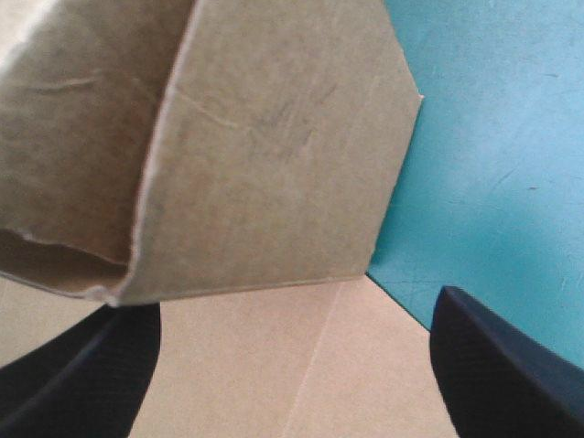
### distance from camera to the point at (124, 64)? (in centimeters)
About 8.1 centimeters from the camera.

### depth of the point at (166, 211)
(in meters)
Roughly 0.095 meters from the viewpoint.

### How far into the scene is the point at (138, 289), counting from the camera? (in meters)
It's about 0.096 meters away.

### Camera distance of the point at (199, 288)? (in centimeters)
Around 11.4 centimeters.

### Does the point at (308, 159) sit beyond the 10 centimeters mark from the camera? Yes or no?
yes

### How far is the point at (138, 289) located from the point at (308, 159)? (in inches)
Just about 2.7 inches.

